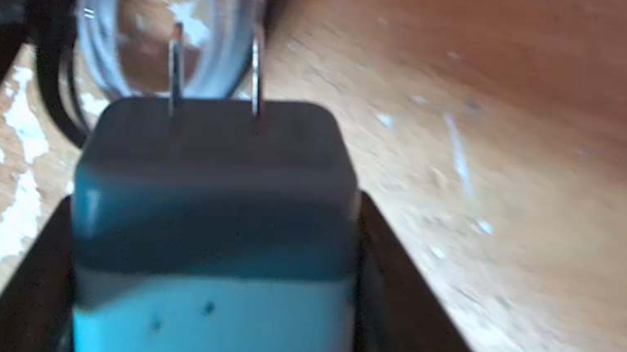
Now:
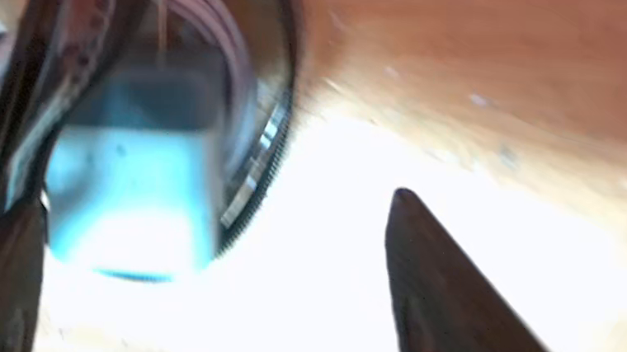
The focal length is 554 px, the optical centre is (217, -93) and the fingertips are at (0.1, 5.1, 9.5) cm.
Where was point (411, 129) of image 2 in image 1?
[393, 73]
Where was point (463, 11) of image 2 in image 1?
out of view
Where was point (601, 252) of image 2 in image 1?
[545, 203]
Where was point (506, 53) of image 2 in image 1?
[485, 18]
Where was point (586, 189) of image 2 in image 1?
[538, 145]
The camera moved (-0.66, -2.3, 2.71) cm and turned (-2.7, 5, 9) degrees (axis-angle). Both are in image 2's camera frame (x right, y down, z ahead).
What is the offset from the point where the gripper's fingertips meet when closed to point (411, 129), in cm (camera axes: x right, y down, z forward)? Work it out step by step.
Match in image 1: (393, 73)
Lens distortion: small
Without the rotation = (393, 73) rotated by (2.7, -5, -9) degrees = (360, 17)
Disparity in y = 17 - 129 = -112 px
Pixels from centre = 17 - (-93) = 110 px
Depth = (focal length × move down - pixels from centre × move ahead) / disparity = (554 × (-2.3) - 110 × 2.71) / (-112) = (-1274.2 - 298.1) / (-112) = -1572.3 / (-112) = 14.0 cm
Right of the camera ≈ 4.9 cm
Down from the camera ≈ 5.2 cm
Offset = (right, down, depth) - fingertips = (4.9, 5.2, 14.0) - (0.1, 5.1, 9.5) = (4.8, 0.1, 4.5) cm
Between the fingers? no
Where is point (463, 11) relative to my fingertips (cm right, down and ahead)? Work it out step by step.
Match in image 1: out of view, so can't triangulate
Depth by eye ≈ 14.0 cm
Right of the camera = (x - centre x) × depth / focal length = (463 - 217) × 14.0 / 554 = 6.2 cm
Down from the camera = (y - centre y) × depth / focal length = (11 - (-93)) × 14.0 / 554 = 2.6 cm
Offset = (right, down, depth) - fingertips = (6.2, 2.6, 14.0) - (0.1, 5.1, 9.5) = (6.1, -2.5, 4.5) cm
Between the fingers? no
